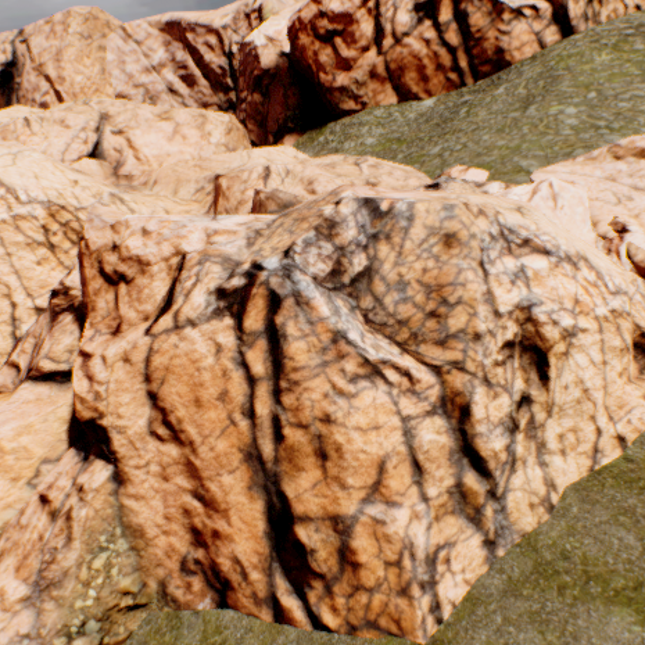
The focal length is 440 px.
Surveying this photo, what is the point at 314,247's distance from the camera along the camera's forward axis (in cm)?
1069

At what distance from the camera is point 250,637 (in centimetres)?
940

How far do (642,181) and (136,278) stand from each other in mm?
22019

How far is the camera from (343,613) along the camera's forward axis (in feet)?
28.9

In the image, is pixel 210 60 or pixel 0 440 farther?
pixel 210 60

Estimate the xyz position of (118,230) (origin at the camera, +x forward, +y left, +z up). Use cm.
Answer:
(1305, 575, 252)

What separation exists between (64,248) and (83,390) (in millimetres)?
15499

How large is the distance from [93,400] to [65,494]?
7.98 ft

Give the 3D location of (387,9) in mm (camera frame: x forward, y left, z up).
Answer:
(43864, -6202, 29013)

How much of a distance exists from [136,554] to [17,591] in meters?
2.45

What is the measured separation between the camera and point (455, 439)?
8.95 metres

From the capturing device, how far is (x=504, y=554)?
901 cm

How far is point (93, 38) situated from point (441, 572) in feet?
280

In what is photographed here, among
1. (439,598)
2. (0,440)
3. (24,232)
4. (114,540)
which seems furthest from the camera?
(24,232)

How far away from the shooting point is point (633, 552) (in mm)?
8089

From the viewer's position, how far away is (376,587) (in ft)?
28.2

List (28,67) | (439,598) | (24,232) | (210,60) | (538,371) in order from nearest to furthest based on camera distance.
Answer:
(439,598)
(538,371)
(24,232)
(210,60)
(28,67)

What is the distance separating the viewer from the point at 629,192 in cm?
2000

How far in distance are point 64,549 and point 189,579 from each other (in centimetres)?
291

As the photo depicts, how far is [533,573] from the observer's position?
8.43 meters

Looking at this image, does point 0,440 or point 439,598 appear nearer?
point 439,598

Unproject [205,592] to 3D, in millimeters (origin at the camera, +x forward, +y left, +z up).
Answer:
(10346, 2813, -6583)

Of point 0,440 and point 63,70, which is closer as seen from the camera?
point 0,440
